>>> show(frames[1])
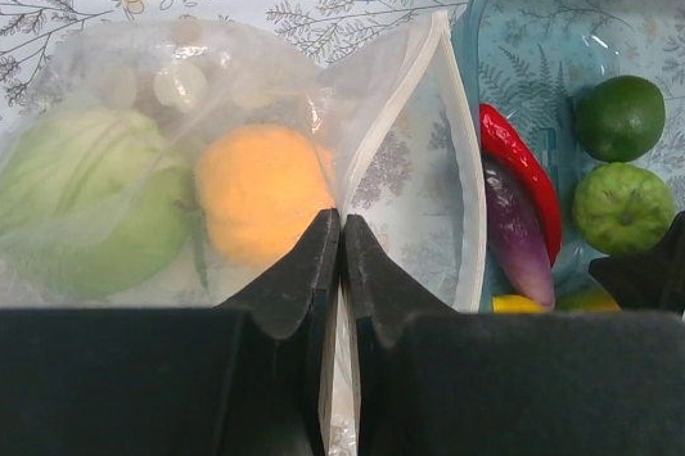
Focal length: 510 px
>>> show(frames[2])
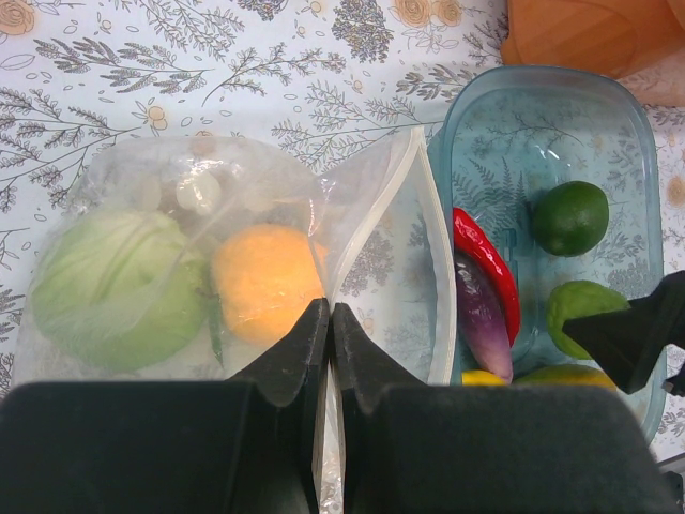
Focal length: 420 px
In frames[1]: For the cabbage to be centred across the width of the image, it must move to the right.
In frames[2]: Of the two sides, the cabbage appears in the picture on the left.
